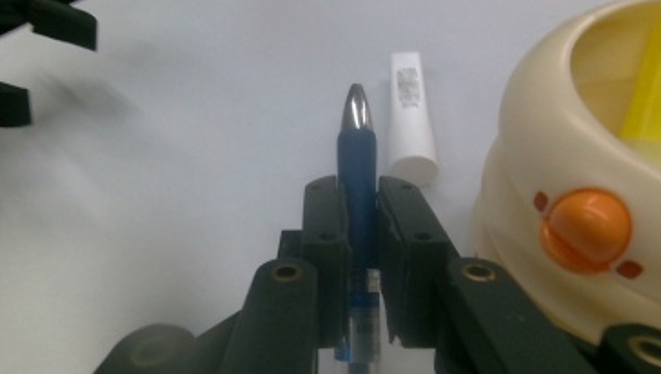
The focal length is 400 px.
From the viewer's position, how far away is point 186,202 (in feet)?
0.718

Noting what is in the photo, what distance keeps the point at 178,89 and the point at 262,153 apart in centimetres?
9.8

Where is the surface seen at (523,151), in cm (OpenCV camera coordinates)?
(5.0, -0.9, 10.2)

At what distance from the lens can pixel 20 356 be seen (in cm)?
17.8

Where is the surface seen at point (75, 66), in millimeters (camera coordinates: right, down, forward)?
(-212, -101, 321)

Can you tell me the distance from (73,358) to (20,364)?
0.026 metres

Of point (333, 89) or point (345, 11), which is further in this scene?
point (345, 11)

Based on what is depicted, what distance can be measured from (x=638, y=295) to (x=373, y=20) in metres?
0.259

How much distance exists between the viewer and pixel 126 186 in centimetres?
23.2

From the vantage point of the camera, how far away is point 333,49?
286 millimetres

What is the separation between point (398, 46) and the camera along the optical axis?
279mm

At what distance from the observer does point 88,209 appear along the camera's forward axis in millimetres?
225

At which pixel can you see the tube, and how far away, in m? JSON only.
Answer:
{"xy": [411, 118], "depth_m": 0.205}

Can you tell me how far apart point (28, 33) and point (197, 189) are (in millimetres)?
297

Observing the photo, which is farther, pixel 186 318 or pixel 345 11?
pixel 345 11

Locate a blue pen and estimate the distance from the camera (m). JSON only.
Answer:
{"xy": [356, 173], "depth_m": 0.094}

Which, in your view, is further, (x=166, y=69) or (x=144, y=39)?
(x=144, y=39)

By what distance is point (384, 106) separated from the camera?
0.802 feet

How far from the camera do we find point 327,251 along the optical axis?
73 millimetres
